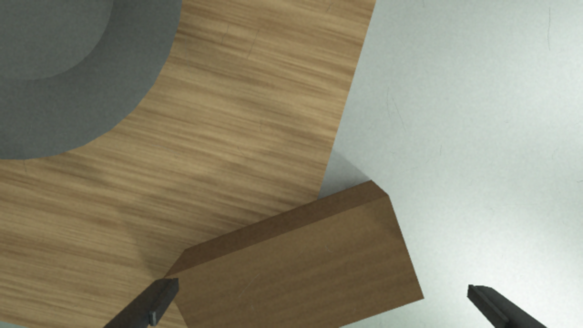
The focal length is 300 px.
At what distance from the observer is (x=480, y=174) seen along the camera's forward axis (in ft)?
0.436

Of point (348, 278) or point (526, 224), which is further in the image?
point (526, 224)

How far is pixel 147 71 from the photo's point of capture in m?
0.110

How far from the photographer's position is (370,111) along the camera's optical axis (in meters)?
0.128

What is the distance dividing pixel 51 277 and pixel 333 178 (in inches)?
5.53

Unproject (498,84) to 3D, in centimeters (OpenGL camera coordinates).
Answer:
(8.7, 3.3, -12.6)

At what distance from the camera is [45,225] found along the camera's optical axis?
137mm

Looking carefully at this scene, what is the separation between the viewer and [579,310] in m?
0.144

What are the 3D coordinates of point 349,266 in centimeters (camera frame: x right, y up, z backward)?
(2.2, -3.9, -11.4)

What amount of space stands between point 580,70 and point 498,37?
3.8cm

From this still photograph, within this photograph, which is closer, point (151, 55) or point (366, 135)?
point (151, 55)

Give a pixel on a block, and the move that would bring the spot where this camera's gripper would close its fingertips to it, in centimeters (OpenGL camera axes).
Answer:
[301, 267], offset (-0.7, 0.4, -0.9)

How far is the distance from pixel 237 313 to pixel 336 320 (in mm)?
39

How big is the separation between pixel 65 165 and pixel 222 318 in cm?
9.5

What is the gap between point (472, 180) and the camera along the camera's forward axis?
0.437 ft

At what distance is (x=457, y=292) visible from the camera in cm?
14.3

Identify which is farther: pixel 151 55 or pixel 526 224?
pixel 526 224

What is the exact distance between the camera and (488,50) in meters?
0.124
